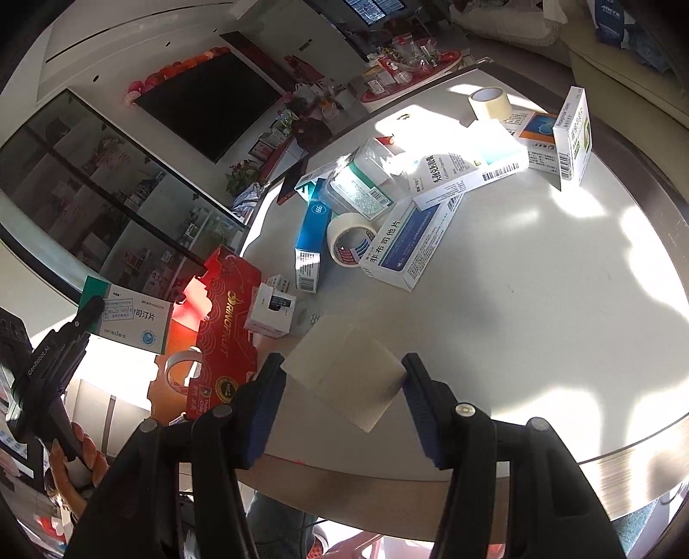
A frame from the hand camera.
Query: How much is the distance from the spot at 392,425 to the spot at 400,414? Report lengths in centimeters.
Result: 1.0 cm
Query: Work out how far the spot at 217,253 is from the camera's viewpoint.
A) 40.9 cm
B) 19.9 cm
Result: A) 40.9 cm
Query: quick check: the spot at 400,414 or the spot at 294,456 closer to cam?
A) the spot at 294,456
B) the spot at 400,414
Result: B) the spot at 400,414
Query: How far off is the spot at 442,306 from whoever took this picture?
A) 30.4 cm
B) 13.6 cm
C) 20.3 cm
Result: C) 20.3 cm
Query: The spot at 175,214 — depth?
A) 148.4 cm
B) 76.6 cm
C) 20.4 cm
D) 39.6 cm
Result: A) 148.4 cm
